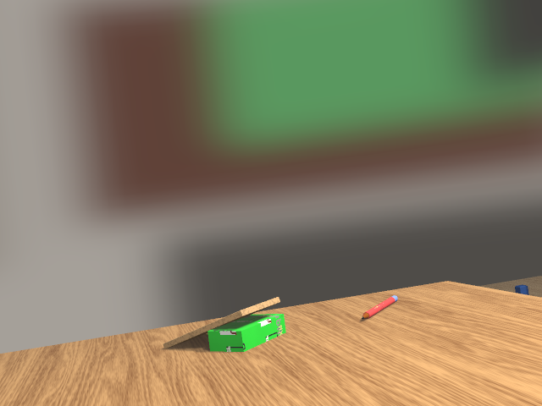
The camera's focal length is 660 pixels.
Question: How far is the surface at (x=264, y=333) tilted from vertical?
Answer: 0°

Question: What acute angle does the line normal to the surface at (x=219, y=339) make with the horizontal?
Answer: 0°

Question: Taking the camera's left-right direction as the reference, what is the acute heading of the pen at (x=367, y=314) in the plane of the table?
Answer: 62°

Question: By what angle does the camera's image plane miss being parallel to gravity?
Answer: 0°

